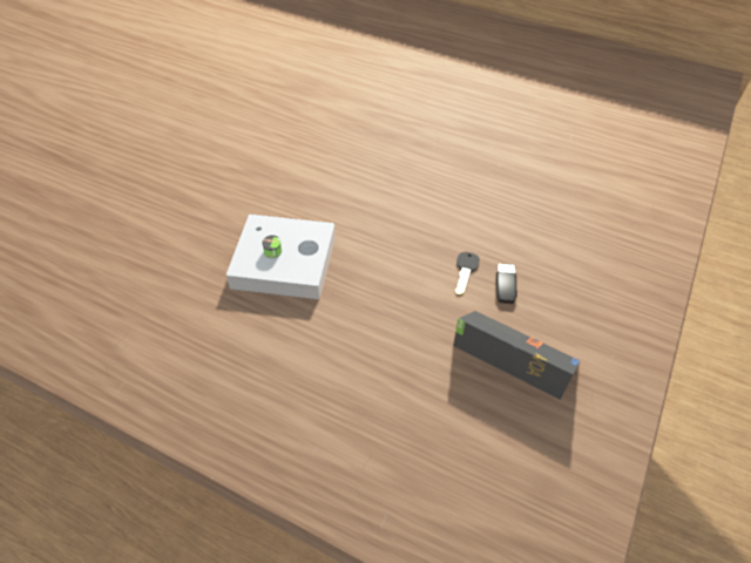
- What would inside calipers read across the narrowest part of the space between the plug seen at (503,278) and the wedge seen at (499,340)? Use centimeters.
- About 1.7 cm
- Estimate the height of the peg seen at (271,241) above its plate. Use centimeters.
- About 1.3 cm
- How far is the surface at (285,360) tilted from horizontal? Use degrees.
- About 0°
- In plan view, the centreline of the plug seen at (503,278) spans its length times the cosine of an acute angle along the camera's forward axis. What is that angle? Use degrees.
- About 6°
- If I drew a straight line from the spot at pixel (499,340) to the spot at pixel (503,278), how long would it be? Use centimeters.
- About 9.1 cm
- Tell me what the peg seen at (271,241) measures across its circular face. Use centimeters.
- About 1.7 cm
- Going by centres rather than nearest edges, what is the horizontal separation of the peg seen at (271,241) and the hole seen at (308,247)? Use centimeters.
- About 3.1 cm
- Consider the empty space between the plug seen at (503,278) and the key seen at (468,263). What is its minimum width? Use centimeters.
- About 1.7 cm
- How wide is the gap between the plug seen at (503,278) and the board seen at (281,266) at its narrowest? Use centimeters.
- About 15.1 cm
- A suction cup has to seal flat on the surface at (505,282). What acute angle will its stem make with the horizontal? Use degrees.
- About 89°
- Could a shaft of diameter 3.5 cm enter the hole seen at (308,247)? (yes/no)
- No
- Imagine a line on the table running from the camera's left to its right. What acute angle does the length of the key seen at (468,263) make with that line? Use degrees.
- About 72°
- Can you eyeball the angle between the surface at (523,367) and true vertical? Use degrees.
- About 0°
